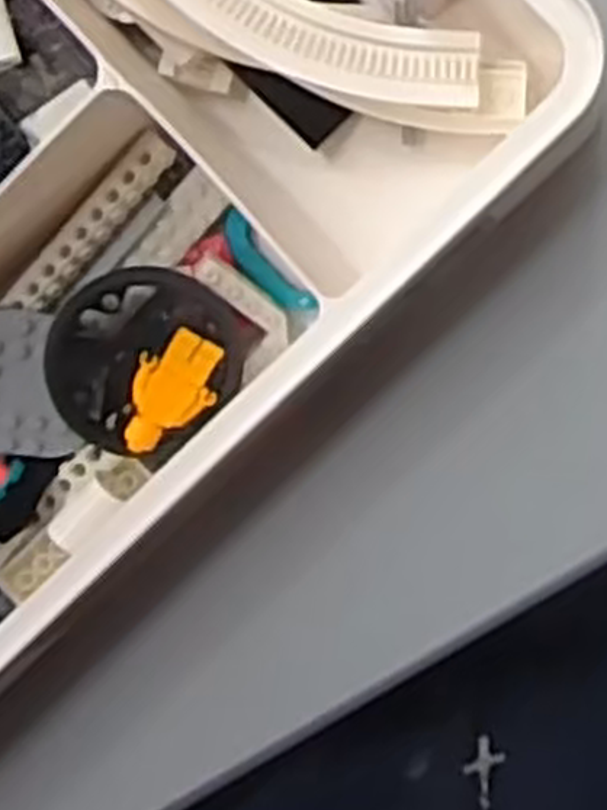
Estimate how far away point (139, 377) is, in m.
0.353
